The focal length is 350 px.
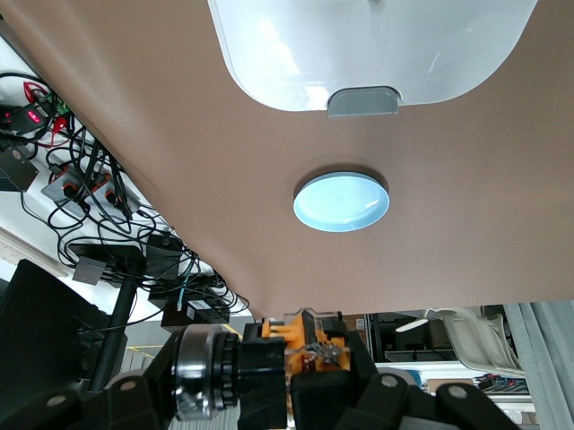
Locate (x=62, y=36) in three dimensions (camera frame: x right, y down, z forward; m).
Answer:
(-0.283, -0.225, 0.429)

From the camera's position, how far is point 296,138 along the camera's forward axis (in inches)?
22.21

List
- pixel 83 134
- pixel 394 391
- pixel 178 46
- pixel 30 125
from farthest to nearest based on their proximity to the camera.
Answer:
pixel 83 134 → pixel 30 125 → pixel 178 46 → pixel 394 391

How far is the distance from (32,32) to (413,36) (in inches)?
17.86

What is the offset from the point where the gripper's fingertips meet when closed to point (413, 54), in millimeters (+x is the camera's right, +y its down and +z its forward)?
(110, -189, 111)

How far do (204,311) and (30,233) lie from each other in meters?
0.543

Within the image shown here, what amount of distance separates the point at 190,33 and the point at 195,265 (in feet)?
2.197

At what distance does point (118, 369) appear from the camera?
907mm

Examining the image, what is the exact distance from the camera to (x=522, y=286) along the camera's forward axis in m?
1.039

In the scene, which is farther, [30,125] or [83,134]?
[83,134]

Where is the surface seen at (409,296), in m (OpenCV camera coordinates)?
(0.391, 0.262, 1.125)

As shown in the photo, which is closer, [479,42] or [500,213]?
[479,42]

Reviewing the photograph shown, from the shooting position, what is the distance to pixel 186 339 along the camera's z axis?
138 mm

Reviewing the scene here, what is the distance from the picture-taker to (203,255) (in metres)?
0.907

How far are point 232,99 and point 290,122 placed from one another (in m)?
0.093

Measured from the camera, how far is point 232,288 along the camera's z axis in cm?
108.4

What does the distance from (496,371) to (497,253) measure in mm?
1020

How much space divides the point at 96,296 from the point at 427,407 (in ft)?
3.919

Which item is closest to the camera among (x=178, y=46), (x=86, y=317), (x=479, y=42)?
(x=479, y=42)

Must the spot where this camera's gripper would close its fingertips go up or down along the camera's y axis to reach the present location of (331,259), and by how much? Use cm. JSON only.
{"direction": "down", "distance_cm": 5.4}

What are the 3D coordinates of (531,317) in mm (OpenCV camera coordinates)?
(1310, 548, 1856)

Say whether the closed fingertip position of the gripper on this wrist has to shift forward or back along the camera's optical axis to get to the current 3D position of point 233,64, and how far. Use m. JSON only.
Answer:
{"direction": "forward", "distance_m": 0.125}

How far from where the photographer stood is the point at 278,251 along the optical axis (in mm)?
883

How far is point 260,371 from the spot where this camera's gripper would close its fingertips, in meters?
0.036

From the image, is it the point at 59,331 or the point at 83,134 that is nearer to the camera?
the point at 83,134

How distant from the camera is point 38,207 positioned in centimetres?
74.9

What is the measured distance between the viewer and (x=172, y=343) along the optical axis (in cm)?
13.9
